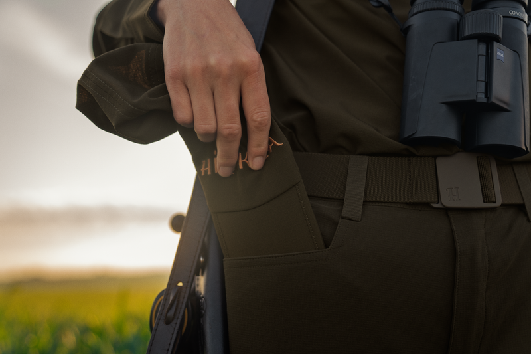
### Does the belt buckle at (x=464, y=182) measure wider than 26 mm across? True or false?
True.

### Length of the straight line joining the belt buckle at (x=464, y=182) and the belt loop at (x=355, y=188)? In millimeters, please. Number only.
89

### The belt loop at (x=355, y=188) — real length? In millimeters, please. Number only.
54

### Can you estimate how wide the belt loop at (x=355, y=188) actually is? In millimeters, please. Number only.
15

